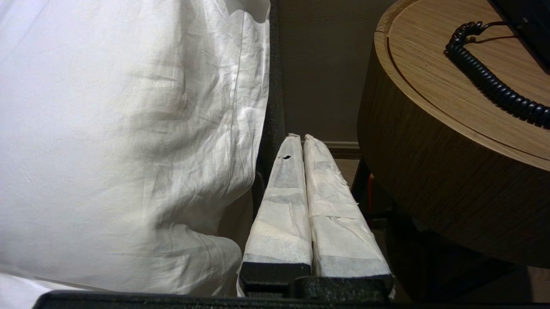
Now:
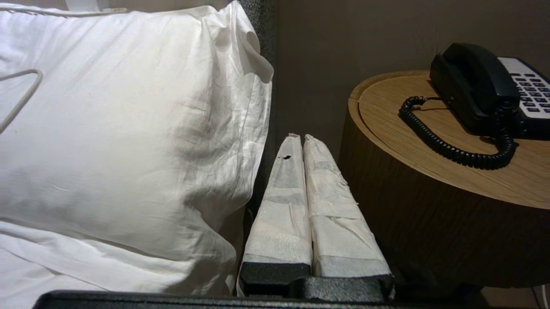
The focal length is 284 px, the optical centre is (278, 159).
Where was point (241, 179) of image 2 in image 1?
[238, 163]
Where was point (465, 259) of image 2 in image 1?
[526, 244]
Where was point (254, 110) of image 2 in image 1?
[247, 64]
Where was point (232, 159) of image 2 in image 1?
[224, 137]
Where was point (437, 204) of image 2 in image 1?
[501, 186]
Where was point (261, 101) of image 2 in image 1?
[256, 50]
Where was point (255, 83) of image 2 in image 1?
[246, 26]
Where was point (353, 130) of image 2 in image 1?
[383, 80]
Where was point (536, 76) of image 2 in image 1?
out of view
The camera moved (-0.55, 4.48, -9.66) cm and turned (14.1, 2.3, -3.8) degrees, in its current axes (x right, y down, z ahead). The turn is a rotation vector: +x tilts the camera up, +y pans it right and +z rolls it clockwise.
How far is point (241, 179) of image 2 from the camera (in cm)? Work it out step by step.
Same point in image 1: (238, 163)
Lens distortion: small
Without the rotation = (238, 163) rotated by (-14.1, -2.3, 3.8) degrees = (222, 232)
Disparity in y = 232 - 179 = 53 px
Pixels from centre = 232 - 159 = 73 px
Depth = (focal length * move down - pixels from centre * move ahead) / disparity = (284 * 4.48 - 73 * (-9.66)) / 53 = (1272.32 - (-705.18)) / 53 = 1977.5 / 53 = 37.3 cm
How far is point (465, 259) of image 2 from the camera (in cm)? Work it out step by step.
Same point in image 1: (526, 244)
Lens distortion: small
Without the rotation = (526, 244) rotated by (-14.1, -2.3, 3.8) degrees = (525, 341)
Disparity in y = 341 - 259 = 82 px
Pixels from centre = 341 - 159 = 182 px
Depth = (focal length * move down - pixels from centre * move ahead) / disparity = (284 * 4.48 - 182 * (-9.66)) / 82 = (1272.32 - (-1758.12)) / 82 = 3030.44 / 82 = 37.0 cm
